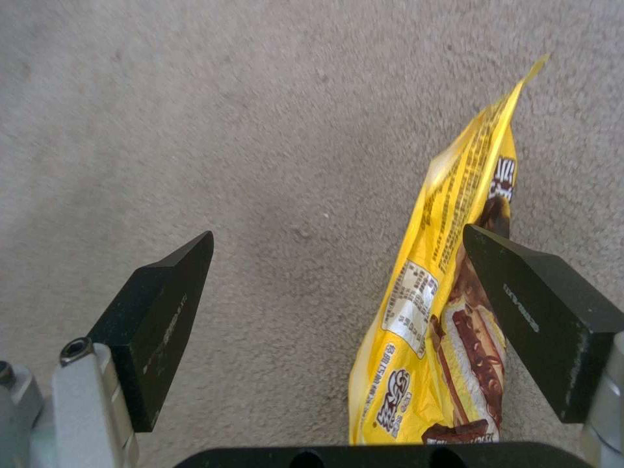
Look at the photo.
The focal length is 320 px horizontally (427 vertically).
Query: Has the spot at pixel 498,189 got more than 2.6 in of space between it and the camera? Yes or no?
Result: Yes.
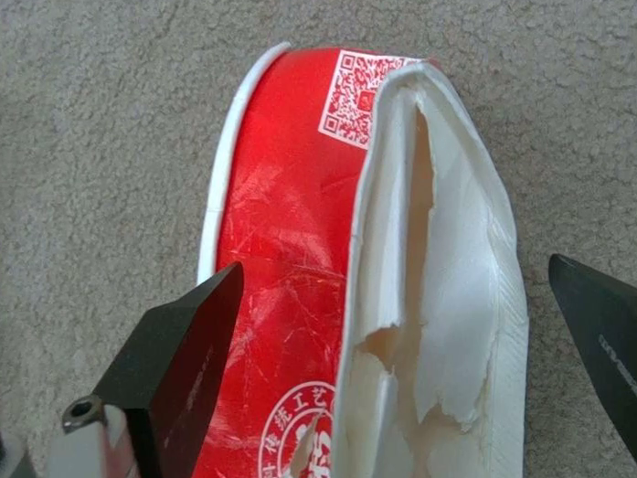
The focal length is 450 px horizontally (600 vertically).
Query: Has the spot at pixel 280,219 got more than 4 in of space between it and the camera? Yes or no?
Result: Yes.
